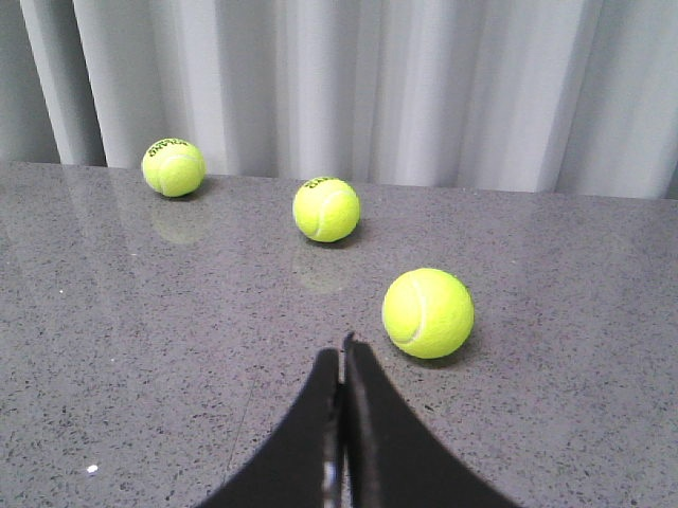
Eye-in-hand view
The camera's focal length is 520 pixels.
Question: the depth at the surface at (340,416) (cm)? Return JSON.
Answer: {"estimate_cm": 8.7}

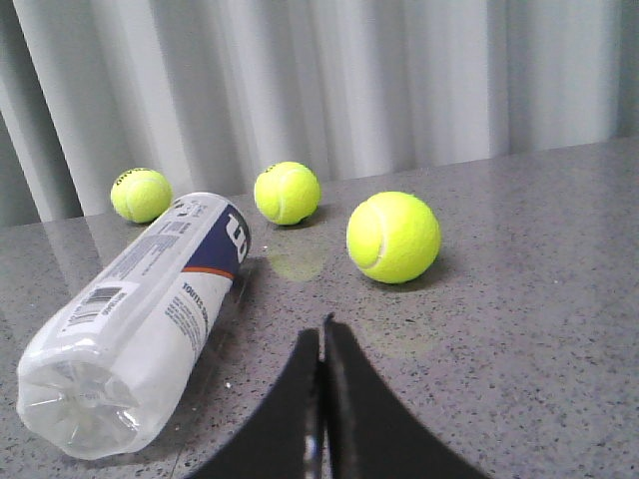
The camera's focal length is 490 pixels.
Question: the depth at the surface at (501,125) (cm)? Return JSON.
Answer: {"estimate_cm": 64.6}

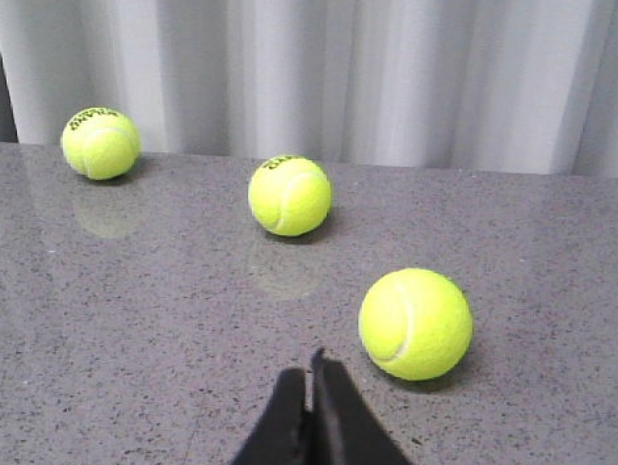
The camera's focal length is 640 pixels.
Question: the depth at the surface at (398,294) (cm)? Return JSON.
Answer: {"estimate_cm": 37.6}

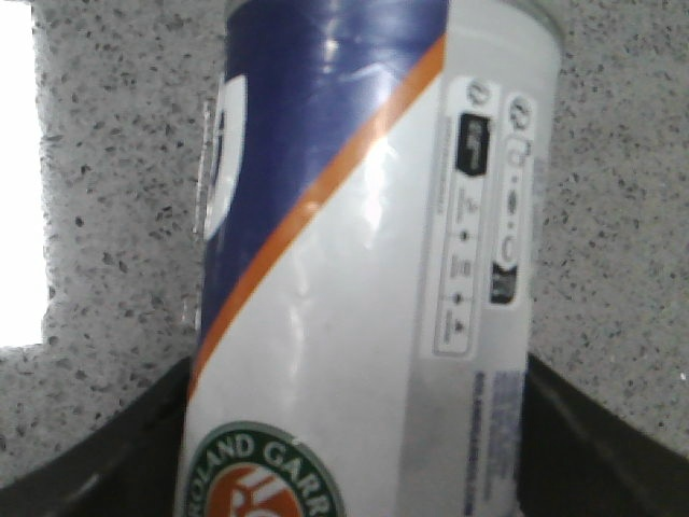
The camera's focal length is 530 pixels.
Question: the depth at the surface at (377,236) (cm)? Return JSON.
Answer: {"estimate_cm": 7.7}

